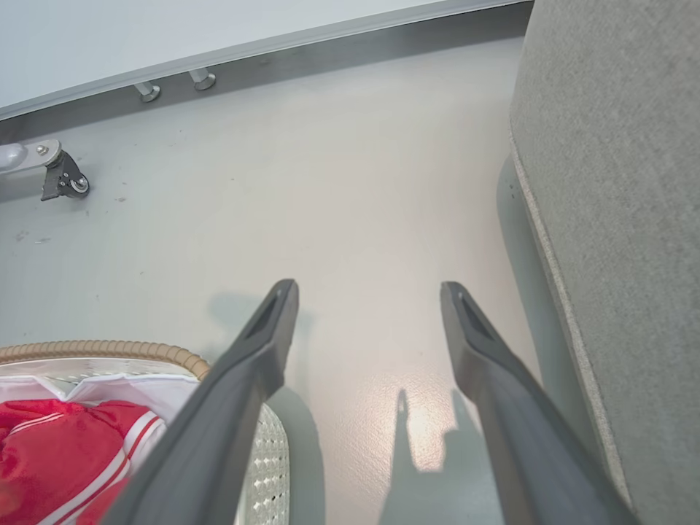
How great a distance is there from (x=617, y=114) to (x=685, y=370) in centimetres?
10.4

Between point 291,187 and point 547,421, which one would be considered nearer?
point 547,421

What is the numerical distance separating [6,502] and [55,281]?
33.4 cm

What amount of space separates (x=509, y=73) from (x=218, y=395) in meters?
0.537

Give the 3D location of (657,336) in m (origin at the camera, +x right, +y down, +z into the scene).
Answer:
(0.122, 0.029, 0.137)

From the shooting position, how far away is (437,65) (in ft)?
1.637

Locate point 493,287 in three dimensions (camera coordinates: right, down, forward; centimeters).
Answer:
(14.1, 2.5, 35.1)

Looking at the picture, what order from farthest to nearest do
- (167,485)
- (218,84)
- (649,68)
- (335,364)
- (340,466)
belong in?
(218,84), (335,364), (340,466), (649,68), (167,485)

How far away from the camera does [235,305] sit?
40.3 centimetres

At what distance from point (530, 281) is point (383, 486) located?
0.231m

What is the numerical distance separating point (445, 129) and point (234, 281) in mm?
317

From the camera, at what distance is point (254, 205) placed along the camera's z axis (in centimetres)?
45.8

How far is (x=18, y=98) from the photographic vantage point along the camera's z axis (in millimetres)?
534

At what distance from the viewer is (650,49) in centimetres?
12.4

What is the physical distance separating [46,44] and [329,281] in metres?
0.501

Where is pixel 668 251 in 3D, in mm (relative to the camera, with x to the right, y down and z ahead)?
(117, -4, 126)

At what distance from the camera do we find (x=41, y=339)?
0.438 metres

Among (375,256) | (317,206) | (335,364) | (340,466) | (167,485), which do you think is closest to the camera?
(167,485)

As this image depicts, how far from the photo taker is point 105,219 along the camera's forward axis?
503 mm

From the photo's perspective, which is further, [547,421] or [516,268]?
[516,268]

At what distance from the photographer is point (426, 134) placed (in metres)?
0.450

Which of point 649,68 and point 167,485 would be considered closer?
point 167,485

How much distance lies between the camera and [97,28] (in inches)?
17.69
